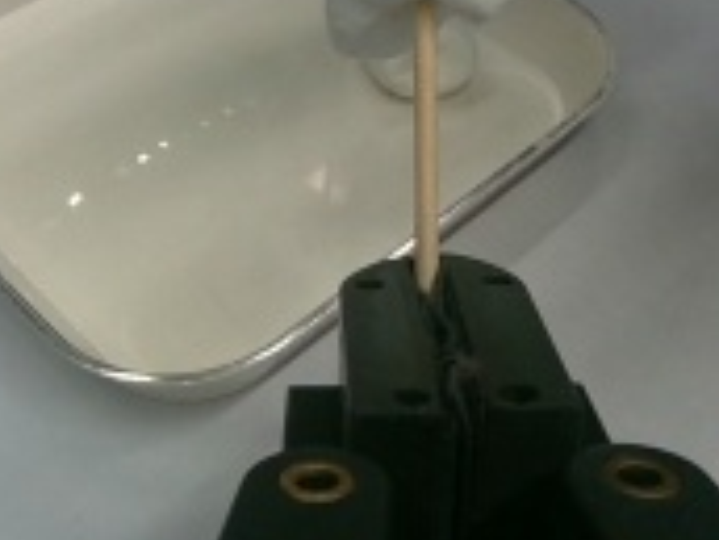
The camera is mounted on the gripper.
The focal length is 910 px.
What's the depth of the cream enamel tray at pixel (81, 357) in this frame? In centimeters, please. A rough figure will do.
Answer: 16 cm
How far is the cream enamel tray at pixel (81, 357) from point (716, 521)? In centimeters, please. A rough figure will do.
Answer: 12 cm
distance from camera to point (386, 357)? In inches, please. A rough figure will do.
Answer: 3 in
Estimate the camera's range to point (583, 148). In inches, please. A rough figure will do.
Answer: 9 in
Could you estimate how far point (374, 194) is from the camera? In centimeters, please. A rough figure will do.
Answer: 21 cm
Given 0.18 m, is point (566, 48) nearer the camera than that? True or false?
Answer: False
